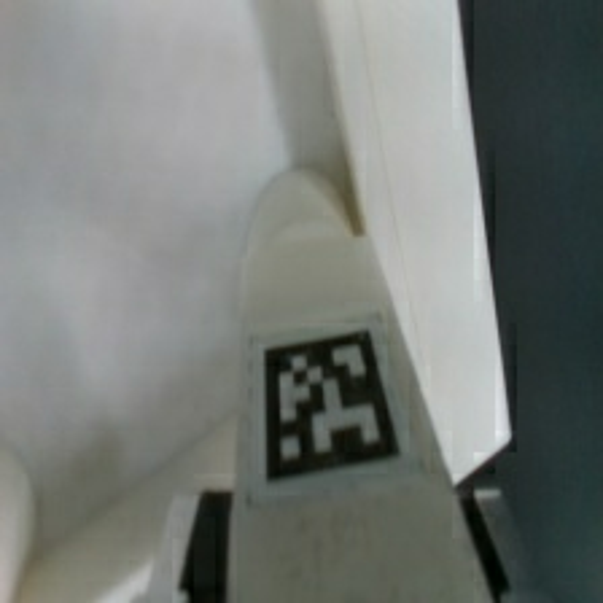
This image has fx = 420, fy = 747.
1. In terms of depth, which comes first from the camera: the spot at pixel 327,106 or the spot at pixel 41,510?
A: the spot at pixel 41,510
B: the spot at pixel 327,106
B
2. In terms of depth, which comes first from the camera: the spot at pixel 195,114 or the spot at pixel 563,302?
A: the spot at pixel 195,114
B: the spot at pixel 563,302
A
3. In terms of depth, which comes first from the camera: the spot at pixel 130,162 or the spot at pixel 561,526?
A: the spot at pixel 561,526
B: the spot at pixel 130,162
B
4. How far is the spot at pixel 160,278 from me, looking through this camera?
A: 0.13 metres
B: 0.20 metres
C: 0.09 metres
A
